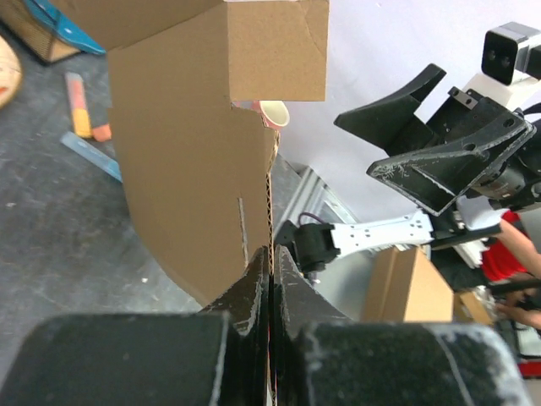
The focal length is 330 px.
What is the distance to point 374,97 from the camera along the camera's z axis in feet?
2.325

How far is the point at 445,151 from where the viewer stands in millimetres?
268

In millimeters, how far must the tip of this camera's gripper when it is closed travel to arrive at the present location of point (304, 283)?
57

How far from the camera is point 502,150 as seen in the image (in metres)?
0.264

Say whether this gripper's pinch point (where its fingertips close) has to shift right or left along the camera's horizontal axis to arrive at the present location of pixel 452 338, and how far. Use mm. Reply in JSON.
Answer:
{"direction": "right", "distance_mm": 19}

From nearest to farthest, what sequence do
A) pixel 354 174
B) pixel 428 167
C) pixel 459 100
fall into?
pixel 428 167, pixel 459 100, pixel 354 174

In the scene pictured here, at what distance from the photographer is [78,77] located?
54.8cm

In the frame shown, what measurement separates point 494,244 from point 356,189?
2.646 ft

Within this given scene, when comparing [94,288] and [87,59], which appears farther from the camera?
[87,59]

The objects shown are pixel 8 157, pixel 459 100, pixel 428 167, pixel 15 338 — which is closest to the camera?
pixel 428 167

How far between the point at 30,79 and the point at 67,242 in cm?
26.6

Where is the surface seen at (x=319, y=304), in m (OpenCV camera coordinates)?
(0.011, 0.024, 0.079)

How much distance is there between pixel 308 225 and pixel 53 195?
405 mm

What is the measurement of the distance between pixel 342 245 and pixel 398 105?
1.008 ft

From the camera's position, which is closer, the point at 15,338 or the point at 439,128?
the point at 439,128

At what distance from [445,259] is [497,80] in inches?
49.54

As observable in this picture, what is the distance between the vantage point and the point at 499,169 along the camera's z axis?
1.086 ft

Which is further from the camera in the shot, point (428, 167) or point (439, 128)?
point (439, 128)

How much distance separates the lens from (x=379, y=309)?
0.776 metres

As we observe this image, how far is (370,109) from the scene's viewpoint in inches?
13.45

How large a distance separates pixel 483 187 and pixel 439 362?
0.378 meters

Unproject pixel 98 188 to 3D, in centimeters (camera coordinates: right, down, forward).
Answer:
(-27.7, -2.5, 51.6)

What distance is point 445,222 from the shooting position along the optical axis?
62.3 cm

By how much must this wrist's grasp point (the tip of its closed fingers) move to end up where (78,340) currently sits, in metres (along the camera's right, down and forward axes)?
(-0.018, -0.005, -0.117)

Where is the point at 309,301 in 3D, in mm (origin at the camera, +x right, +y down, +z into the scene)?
(8, 24, 80)

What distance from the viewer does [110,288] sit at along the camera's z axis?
47.5cm

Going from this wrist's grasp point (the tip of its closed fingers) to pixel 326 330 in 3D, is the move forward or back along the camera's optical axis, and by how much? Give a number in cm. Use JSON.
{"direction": "back", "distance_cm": 11.6}
